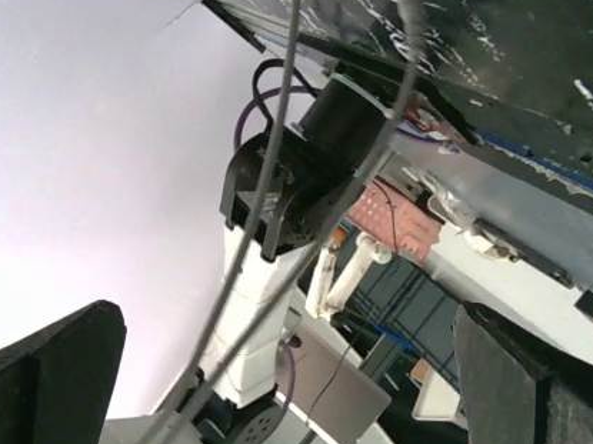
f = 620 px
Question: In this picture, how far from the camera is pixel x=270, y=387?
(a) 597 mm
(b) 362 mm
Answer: a

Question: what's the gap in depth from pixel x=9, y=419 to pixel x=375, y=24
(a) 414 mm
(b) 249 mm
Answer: b

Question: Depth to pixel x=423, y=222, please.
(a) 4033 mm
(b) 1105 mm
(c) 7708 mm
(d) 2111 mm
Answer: b

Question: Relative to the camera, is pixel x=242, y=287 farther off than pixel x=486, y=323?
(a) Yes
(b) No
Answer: a

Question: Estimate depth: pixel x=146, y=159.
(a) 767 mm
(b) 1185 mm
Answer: a

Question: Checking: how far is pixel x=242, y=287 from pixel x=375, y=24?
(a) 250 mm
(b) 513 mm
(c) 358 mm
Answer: a

